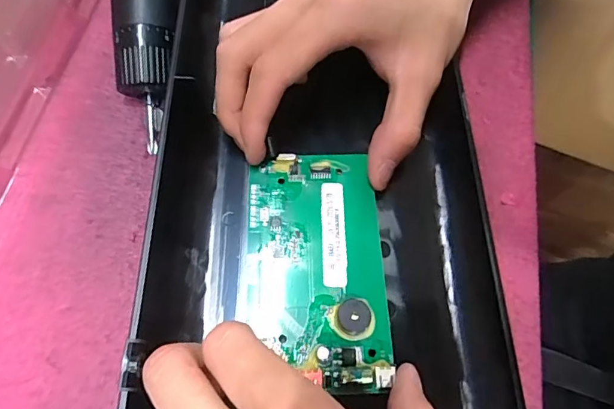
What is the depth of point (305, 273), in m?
0.20
